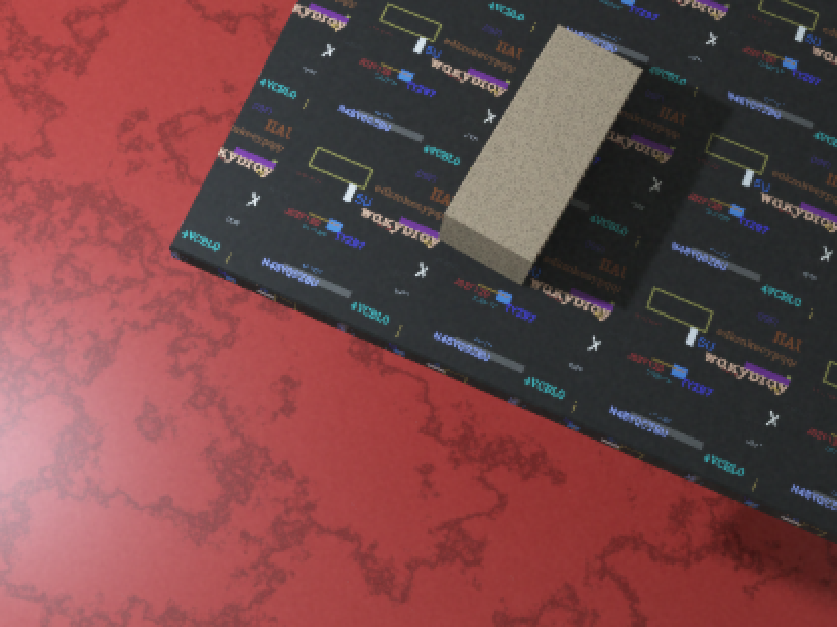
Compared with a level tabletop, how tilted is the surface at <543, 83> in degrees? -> 0°.
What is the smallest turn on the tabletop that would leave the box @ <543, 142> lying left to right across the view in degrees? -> 60°.
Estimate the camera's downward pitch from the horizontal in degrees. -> 74°.
